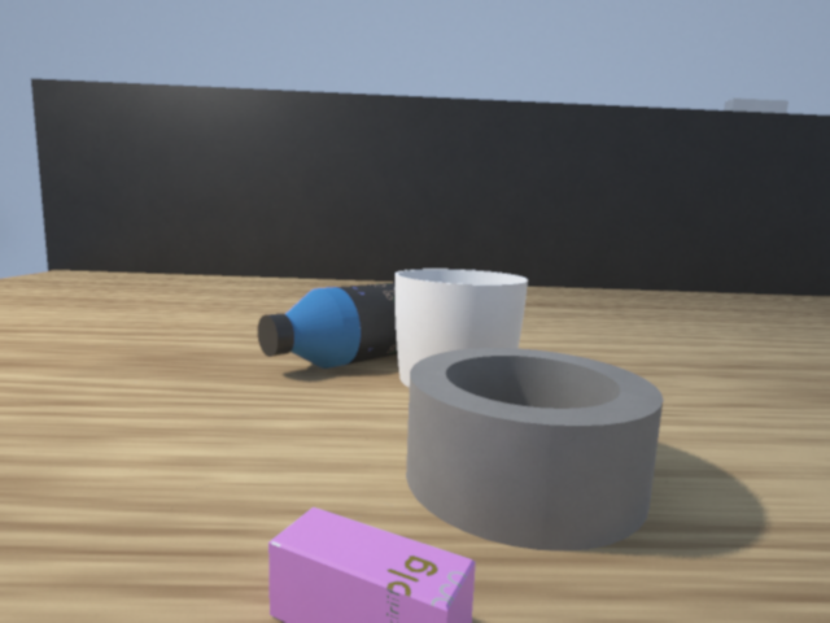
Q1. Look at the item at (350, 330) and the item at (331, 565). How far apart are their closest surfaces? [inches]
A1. Approx. 8.0 in

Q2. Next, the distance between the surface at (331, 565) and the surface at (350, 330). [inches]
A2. Approx. 9.6 in

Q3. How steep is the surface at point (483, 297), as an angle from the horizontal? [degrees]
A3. Approx. 88°

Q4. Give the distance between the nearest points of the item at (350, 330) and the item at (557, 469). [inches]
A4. Approx. 4.7 in

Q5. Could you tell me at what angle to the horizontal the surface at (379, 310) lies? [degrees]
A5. Approx. 61°

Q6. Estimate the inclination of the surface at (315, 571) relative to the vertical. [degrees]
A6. Approx. 0°

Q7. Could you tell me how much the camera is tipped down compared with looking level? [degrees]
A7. Approx. 10°

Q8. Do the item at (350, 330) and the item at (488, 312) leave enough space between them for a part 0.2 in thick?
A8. Yes

